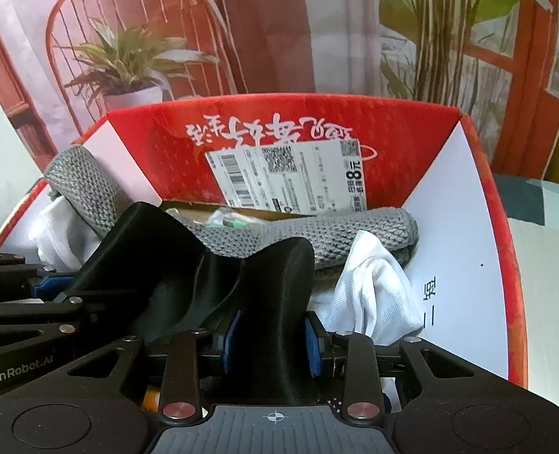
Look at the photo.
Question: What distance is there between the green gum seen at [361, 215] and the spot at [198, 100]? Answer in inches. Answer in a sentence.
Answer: I can't find the green gum in this picture.

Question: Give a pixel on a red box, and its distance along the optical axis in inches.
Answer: [507, 247], 4.0 in

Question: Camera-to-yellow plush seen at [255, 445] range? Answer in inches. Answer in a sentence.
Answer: There isn't a yellow plush in this view.

